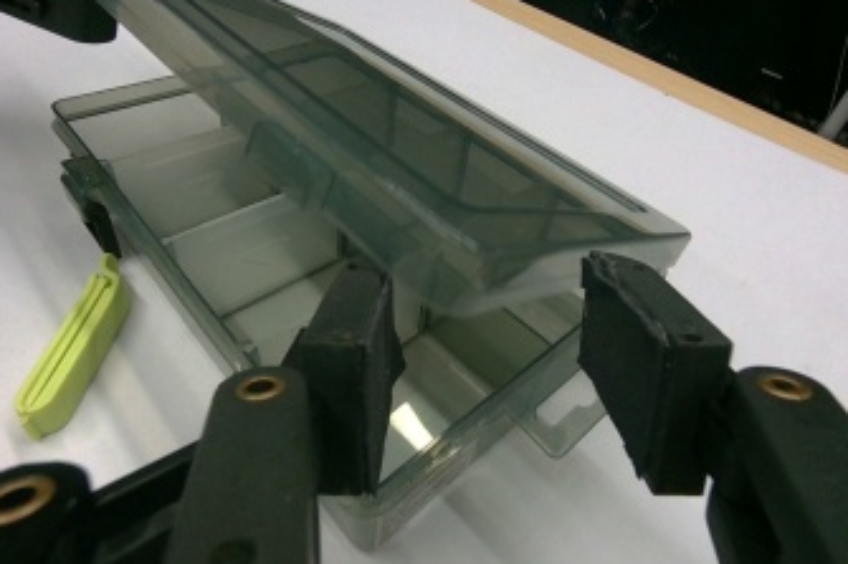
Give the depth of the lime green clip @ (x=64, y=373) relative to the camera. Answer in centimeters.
15.8 centimeters
